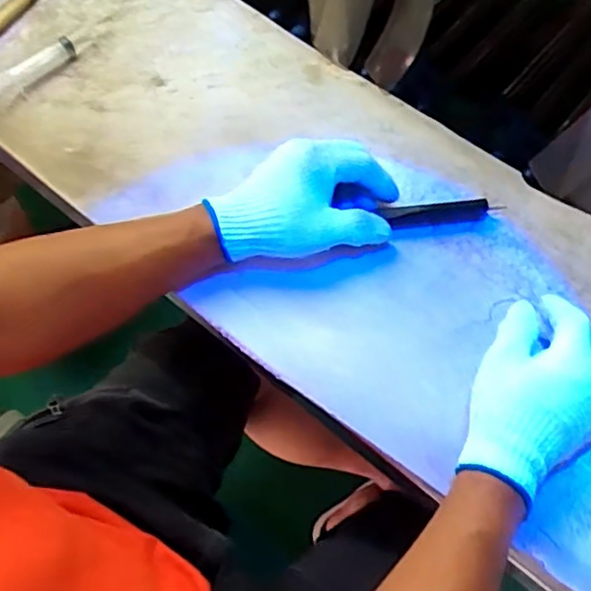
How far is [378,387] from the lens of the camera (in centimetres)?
53.3

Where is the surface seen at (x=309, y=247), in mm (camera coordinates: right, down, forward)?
(13, -41, 555)

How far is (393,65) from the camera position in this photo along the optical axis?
0.659 meters

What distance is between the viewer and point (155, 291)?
1.825 ft

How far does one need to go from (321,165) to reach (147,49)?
285mm

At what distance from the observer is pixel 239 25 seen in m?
0.727

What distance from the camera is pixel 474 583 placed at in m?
0.405

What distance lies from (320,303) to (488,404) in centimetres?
17.8

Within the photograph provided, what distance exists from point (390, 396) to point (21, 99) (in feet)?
1.553

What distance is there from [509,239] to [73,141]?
0.428 metres

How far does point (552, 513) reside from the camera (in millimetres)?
483

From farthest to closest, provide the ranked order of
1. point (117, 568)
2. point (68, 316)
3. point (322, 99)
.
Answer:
1. point (322, 99)
2. point (68, 316)
3. point (117, 568)

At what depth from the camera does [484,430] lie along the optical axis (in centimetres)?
45.7

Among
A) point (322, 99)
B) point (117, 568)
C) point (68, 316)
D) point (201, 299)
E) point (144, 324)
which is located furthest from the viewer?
point (144, 324)

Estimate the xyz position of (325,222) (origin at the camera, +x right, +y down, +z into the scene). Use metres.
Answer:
(0.025, -0.060, 0.540)

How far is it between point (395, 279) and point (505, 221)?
0.395ft

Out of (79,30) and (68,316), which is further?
(79,30)

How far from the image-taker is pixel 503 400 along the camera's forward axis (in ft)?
1.513

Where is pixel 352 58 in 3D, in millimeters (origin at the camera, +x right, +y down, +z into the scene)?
(63, -255, 709)

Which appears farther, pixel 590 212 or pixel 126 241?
pixel 590 212

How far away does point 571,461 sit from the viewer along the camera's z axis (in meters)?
0.498

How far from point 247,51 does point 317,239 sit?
0.274 m
